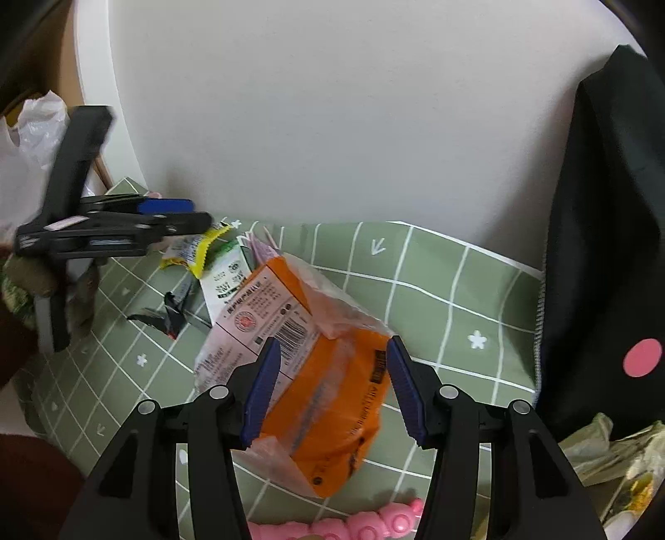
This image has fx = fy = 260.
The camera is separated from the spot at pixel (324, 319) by 17.9 cm.
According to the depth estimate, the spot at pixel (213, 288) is 22.1 cm from the camera.
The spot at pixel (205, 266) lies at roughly 24.0 cm from the camera.
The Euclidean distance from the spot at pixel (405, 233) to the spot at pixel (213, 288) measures 17.4 cm.
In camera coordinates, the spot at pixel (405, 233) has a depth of 19.5 cm.
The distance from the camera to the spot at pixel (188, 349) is 21.3 cm.
